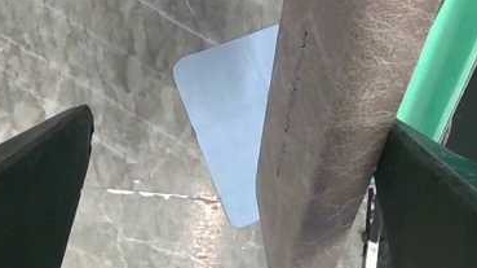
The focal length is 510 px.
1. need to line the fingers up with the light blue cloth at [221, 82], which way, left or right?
left
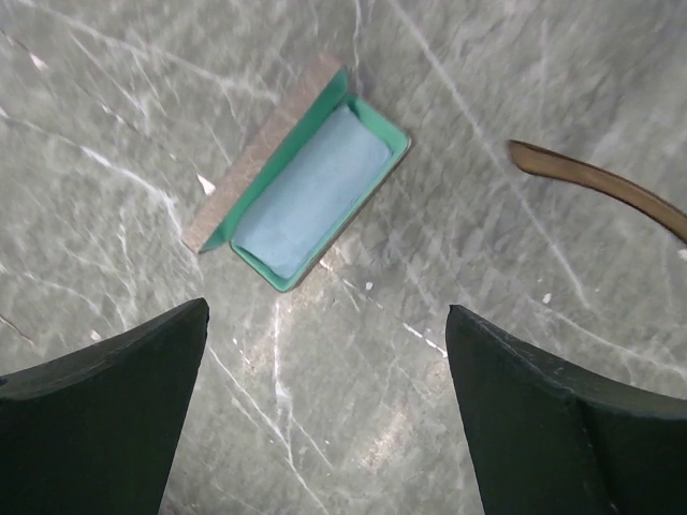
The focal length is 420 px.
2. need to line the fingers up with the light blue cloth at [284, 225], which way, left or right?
left
